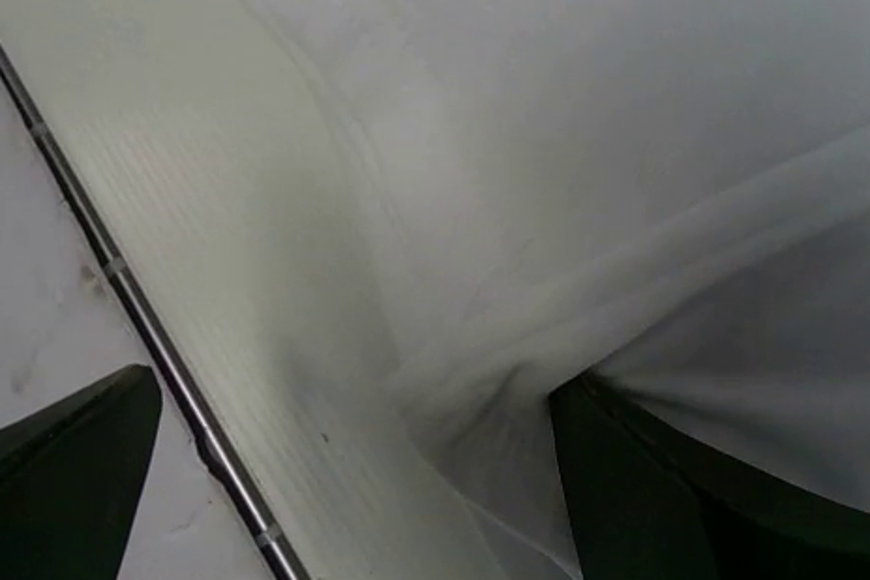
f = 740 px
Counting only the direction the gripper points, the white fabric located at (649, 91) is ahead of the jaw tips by 1.1 inches.
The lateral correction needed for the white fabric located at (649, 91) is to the right.
